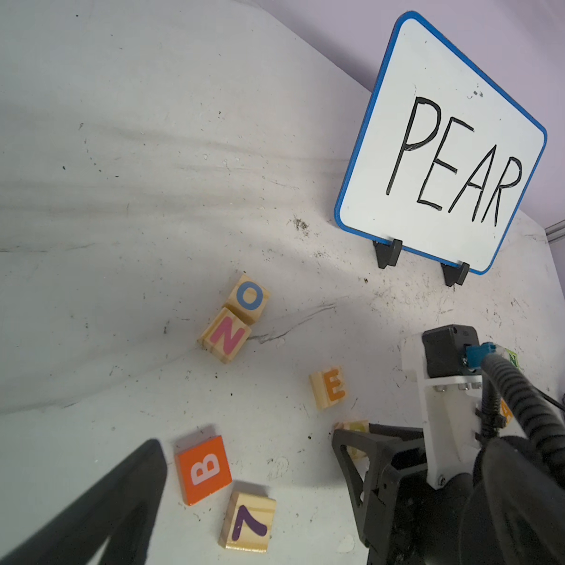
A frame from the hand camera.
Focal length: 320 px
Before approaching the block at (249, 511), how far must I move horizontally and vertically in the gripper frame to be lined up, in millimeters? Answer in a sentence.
To line the gripper up with the block at (249, 511) in its own frame, it should move 54 millimeters left and 143 millimeters down.
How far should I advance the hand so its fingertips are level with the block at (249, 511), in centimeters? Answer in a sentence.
The approach depth from the fingertips to the block at (249, 511) is about 6.4 centimeters.
